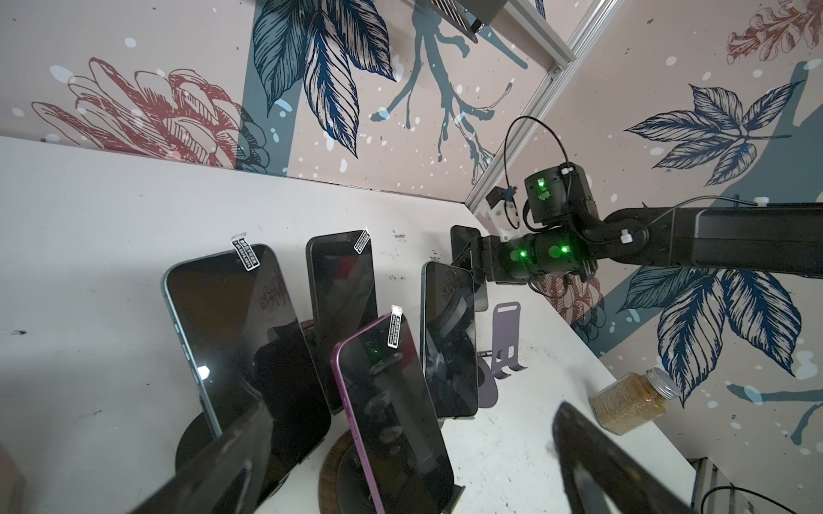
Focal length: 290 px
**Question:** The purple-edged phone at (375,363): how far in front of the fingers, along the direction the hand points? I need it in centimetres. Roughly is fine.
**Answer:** Something like 9 cm.

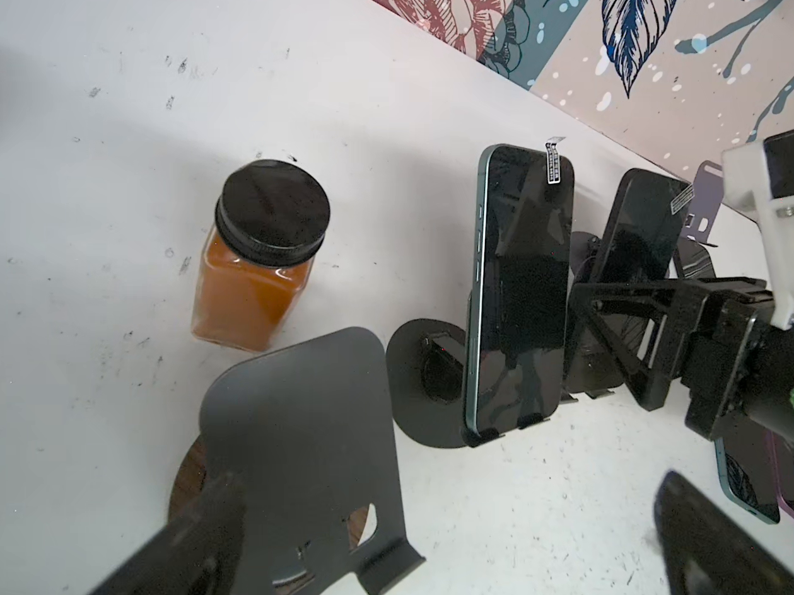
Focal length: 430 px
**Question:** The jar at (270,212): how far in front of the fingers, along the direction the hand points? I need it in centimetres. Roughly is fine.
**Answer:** Something like 10 cm.

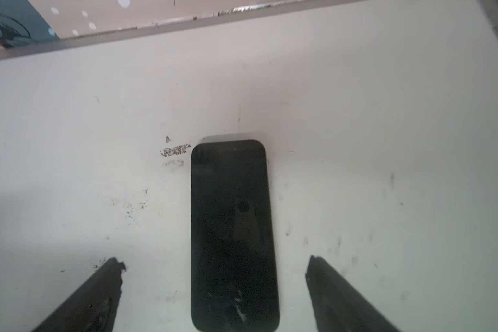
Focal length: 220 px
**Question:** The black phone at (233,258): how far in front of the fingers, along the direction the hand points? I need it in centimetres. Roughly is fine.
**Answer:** Something like 6 cm.

